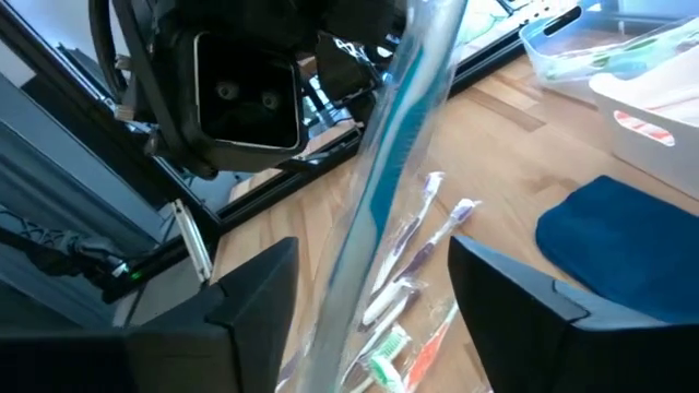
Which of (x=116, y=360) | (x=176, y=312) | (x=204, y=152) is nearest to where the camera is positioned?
(x=116, y=360)

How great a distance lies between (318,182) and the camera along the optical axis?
0.64 meters

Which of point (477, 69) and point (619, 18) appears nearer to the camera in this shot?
point (619, 18)

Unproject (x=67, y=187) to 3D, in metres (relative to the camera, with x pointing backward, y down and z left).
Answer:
(-2.526, -0.041, 2.014)

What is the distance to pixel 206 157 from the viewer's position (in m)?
0.14

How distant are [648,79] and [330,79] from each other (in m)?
0.34

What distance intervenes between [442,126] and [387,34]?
0.45 m

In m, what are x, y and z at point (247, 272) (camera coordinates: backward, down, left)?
(-0.079, 0.018, 0.022)

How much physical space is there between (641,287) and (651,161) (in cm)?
11.8

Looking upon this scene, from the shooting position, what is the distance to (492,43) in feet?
2.17

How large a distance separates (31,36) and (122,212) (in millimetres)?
2856

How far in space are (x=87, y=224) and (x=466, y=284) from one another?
3176mm

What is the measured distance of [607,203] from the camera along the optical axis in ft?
1.03

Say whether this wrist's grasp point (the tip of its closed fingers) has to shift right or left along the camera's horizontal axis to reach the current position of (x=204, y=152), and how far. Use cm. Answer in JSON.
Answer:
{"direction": "left", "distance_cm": 6.4}

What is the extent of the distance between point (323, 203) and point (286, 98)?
1.408 feet

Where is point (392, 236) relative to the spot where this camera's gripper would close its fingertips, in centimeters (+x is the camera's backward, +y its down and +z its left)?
(-32.2, 3.4, -4.3)

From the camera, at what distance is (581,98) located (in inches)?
17.21

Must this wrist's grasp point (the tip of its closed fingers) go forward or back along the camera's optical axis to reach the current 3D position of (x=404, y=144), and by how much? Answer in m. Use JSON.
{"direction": "back", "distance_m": 0.034}

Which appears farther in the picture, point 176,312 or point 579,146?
point 579,146

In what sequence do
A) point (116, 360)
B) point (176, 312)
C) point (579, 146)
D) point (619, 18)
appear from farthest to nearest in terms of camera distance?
point (619, 18) → point (579, 146) → point (176, 312) → point (116, 360)

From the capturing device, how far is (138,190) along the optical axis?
3.35 meters

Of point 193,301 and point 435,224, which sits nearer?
point 193,301

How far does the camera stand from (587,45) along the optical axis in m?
0.51

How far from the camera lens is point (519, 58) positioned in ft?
1.97

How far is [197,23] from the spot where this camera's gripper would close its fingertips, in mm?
106

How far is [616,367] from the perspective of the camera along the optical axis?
0.160ft

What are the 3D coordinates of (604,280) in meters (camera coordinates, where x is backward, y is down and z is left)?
(-0.268, 0.066, -0.195)
